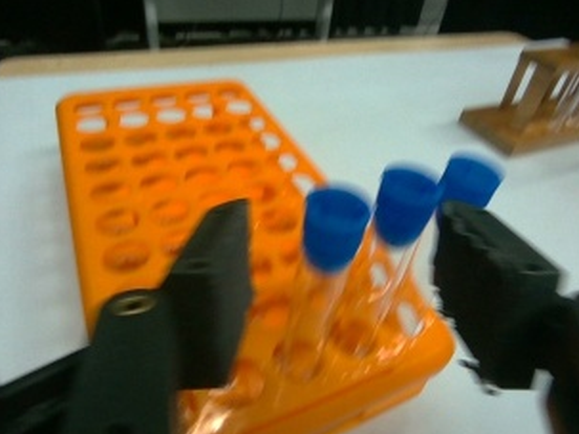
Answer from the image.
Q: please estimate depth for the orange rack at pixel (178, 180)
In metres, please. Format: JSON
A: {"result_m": 0.213}
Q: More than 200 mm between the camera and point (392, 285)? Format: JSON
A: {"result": false}
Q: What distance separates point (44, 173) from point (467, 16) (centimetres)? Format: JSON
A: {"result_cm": 155.7}
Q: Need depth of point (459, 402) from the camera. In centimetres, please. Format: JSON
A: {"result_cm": 18.7}
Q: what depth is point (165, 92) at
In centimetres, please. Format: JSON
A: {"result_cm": 28.5}
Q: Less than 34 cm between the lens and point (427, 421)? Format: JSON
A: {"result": true}
